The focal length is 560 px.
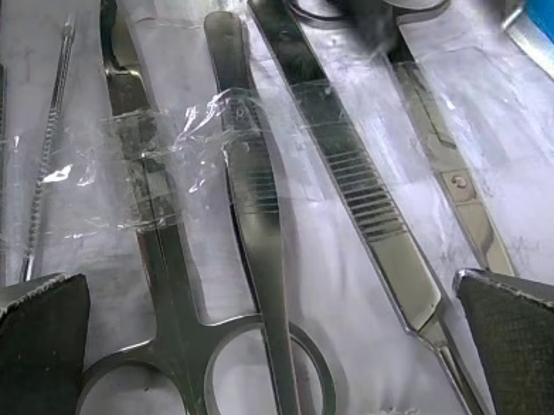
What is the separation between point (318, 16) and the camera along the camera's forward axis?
15.4 centimetres

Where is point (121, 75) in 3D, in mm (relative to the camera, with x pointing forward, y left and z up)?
(135, 38, 32)

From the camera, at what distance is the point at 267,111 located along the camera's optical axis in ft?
0.427

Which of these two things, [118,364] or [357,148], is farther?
[357,148]

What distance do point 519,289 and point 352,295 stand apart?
30 mm

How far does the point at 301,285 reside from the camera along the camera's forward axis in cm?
10.7

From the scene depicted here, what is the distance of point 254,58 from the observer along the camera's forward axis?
142 mm

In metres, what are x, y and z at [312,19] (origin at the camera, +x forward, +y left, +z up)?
(0.153, -0.009, 0.049)

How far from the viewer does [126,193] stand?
11.3cm

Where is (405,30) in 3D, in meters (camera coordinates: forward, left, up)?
(0.151, -0.032, 0.045)

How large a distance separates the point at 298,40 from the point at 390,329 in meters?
0.079

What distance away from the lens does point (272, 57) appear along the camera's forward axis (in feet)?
0.468

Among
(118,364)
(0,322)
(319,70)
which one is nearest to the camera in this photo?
(0,322)

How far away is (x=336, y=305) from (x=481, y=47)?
8.1 centimetres

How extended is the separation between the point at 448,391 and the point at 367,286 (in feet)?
0.076

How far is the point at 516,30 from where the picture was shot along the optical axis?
0.494 feet

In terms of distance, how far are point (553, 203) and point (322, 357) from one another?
0.060 metres

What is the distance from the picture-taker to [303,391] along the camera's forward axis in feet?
0.310

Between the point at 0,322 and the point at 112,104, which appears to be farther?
the point at 112,104

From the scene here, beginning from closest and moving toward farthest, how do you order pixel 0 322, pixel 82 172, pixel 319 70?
pixel 0 322
pixel 82 172
pixel 319 70

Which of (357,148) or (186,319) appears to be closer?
(186,319)

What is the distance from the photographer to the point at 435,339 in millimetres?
102

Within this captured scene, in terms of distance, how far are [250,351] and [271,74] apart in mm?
71
